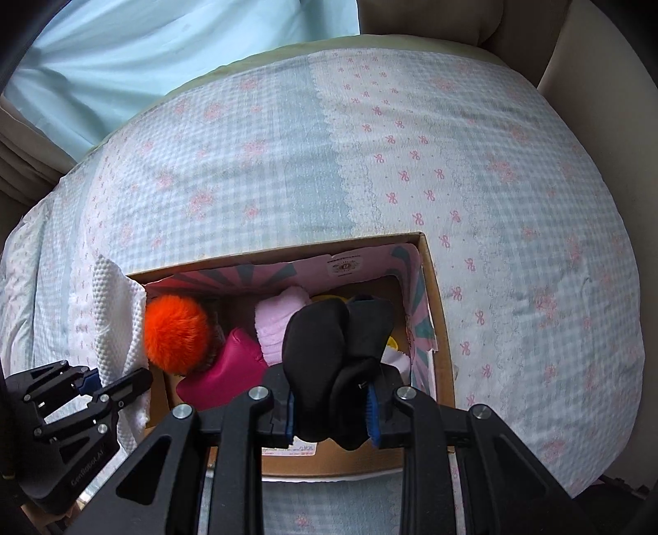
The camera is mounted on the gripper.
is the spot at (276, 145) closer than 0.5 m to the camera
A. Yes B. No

A

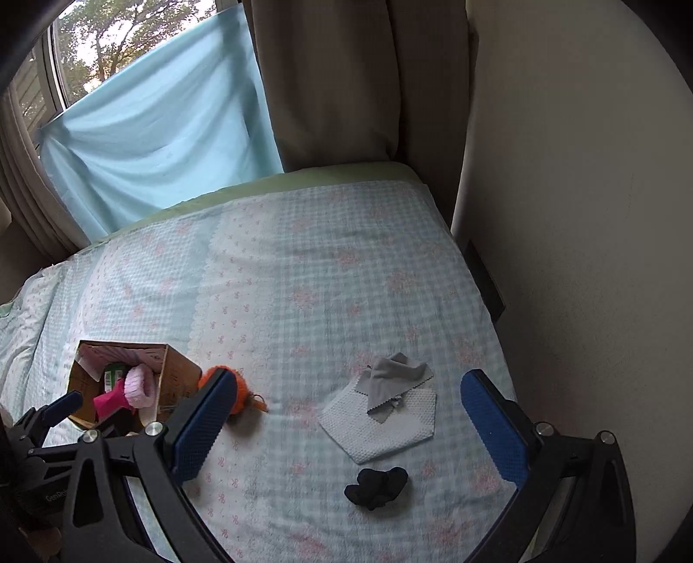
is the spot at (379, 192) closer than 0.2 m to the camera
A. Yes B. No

B

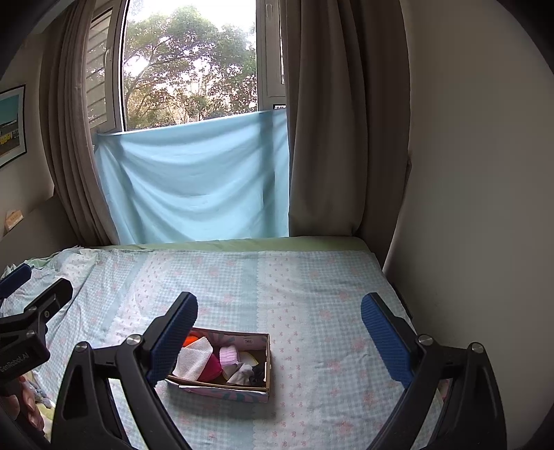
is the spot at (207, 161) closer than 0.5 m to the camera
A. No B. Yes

A

